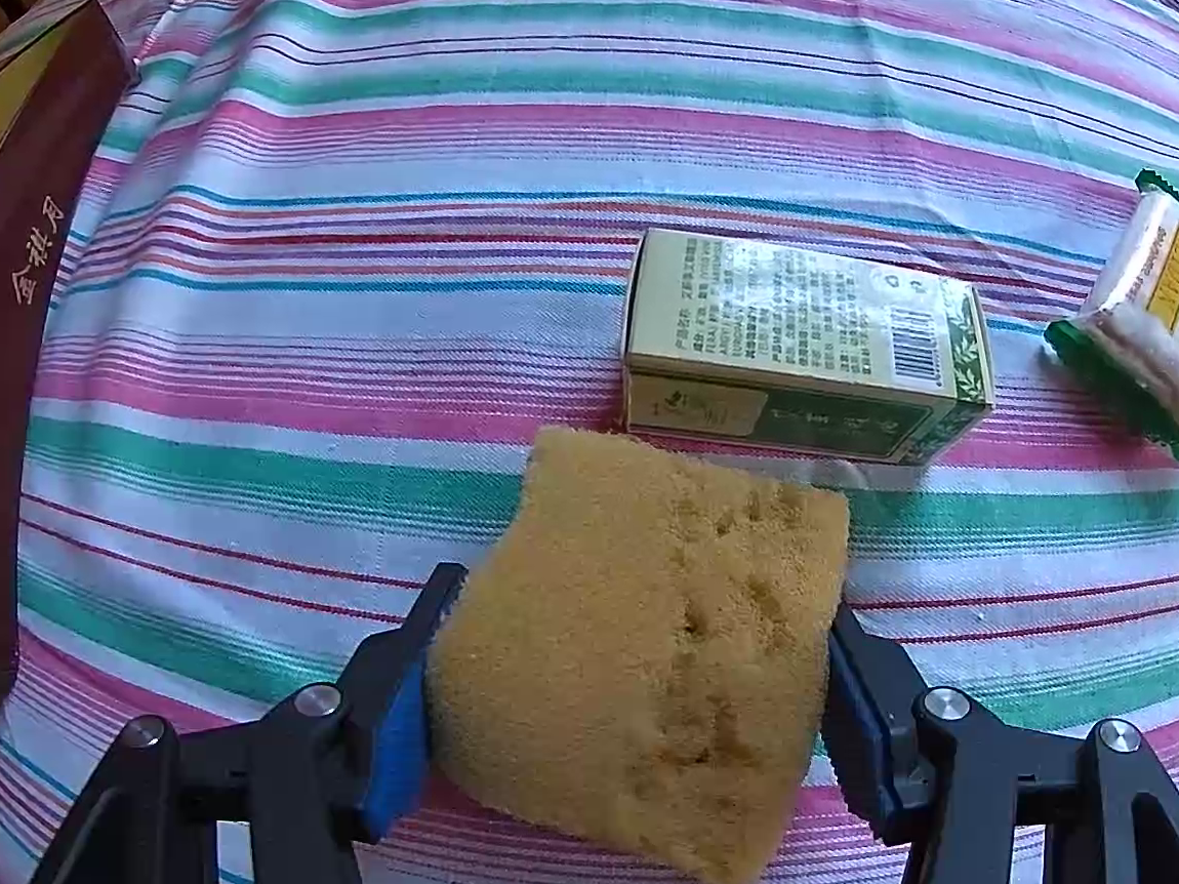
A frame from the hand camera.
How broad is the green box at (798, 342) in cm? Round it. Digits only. 4
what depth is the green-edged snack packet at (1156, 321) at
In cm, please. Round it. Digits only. 12
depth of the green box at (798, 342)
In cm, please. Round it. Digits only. 11
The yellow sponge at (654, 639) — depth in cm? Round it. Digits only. 9
